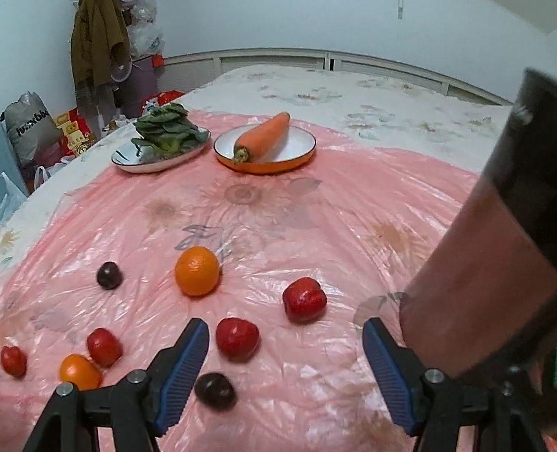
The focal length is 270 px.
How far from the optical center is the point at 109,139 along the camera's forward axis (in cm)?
57.5

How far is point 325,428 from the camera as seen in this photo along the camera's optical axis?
139 mm

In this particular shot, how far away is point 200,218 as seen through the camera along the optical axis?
1.002 ft

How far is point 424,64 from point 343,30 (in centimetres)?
57.2

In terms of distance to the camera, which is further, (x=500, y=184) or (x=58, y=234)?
(x=58, y=234)

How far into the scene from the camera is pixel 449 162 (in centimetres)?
45.5

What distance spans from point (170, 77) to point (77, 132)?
888 mm

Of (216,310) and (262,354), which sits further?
(216,310)

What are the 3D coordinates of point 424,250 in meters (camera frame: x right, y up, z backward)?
(0.167, -0.026, -0.276)

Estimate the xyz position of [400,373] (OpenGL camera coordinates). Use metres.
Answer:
(0.039, -0.046, -0.070)

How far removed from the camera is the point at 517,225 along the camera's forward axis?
0.321 feet

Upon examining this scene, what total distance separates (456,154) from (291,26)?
5.040 feet

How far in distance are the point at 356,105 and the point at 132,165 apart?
60.8cm

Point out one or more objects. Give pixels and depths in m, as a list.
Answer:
- orange-rimmed plate (293,157): 0.412 m
- red fruit (237,337): 0.175 m
- orange (198,270): 0.223 m
- carrot (265,135): 0.409 m
- dark brown cylinder (512,242): 0.101 m
- dark plum (216,391): 0.148 m

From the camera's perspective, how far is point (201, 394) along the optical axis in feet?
0.489

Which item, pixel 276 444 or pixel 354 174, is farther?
pixel 354 174

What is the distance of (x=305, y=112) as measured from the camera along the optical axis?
0.614 m

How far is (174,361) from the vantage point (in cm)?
7.8
